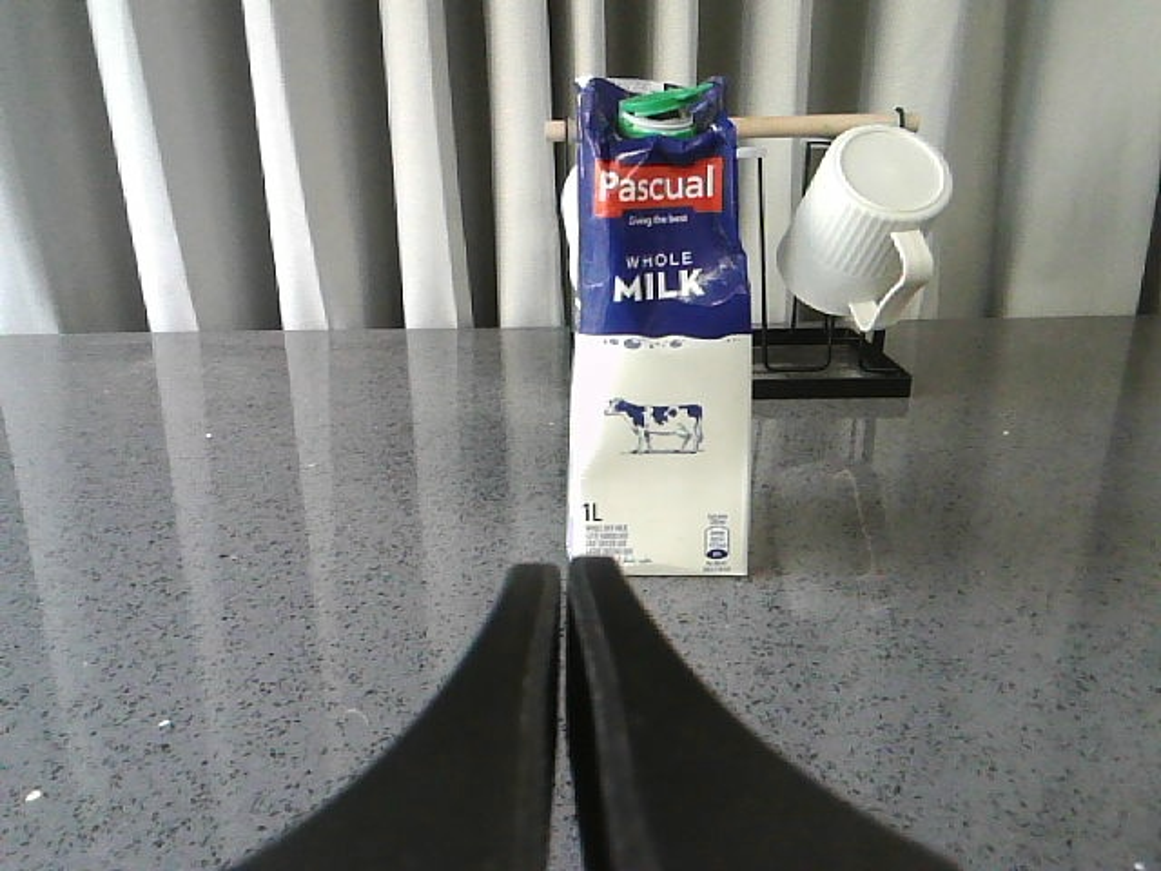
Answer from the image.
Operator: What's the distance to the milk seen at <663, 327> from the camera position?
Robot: It's roughly 33.1 centimeters from the lens.
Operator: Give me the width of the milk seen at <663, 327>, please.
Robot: Close to 6.6 centimeters.
